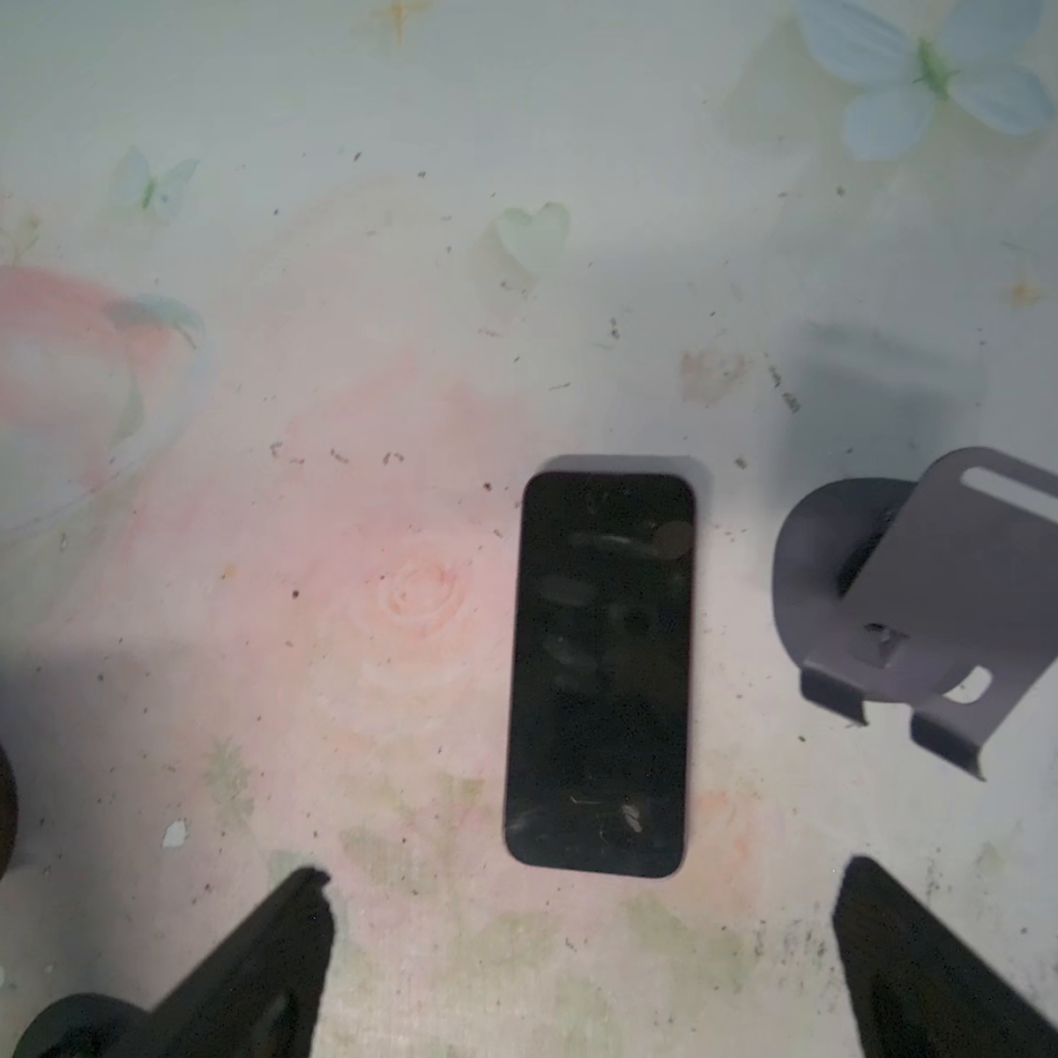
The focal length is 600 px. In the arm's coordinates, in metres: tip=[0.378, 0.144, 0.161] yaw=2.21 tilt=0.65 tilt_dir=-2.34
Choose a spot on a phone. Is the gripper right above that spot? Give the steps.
Phone: pixel (598, 733)
Where the gripper would land: (611, 756)
Gap right in the image ≈ -0.005 m
Gap up in the image ≈ 0.009 m
Image right, in the arm's axes = (cos(yaw), sin(yaw)) = (cos(2.21), sin(2.21)) = (-0.597, 0.803)
Image up, in the arm's axes = (-sin(yaw), cos(yaw)) = (-0.803, -0.597)
Move = gap right × image right + gap up × image up = -0.005 × (-0.597, 0.803) + 0.009 × (-0.803, -0.597) = (-0.004, -0.009) m
Target = tip + move = (0.378, 0.144) + (-0.004, -0.009) = (0.374, 0.135) m
Distance to move = √((-0.004)² + (-0.009)²) = 0.010 m
Lined up (within 0.02 m)? 0.010 < 0.02, so yes
